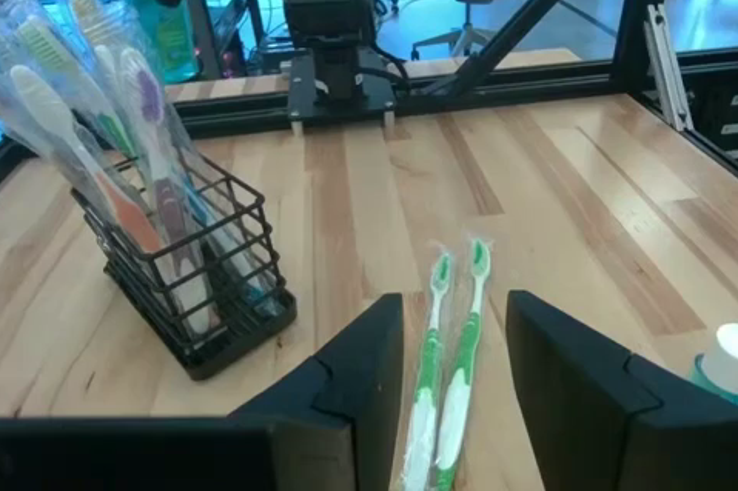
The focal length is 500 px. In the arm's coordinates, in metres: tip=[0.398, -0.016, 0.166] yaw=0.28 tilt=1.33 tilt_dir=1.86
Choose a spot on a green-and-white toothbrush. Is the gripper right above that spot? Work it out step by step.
Green-and-white toothbrush: at (461, 385)
Spot straight below the gripper: below the picture
Offset right in the picture ≈ 0.007 m
Offset up in the picture ≈ 0.104 m
Picture right, in the arm's axes = (cos(yaw), sin(yaw)) = (cos(0.28), sin(0.28)) = (0.961, 0.276)
Picture up, in the arm's axes = (-sin(yaw), cos(yaw)) = (-0.276, 0.961)
Move = offset right · picture right + offset up · picture up = 0.007 · (0.961, 0.276) + 0.104 · (-0.276, 0.961) = (-0.022, 0.102) m
Goal = tip + move = (0.398, -0.016) + (-0.022, 0.102) = (0.376, 0.086) m
Length of the move = √((-0.022)² + 0.102²) = 0.104 m
Lined up (within 0.02 m)? 0.104 ≥ 0.02, so no
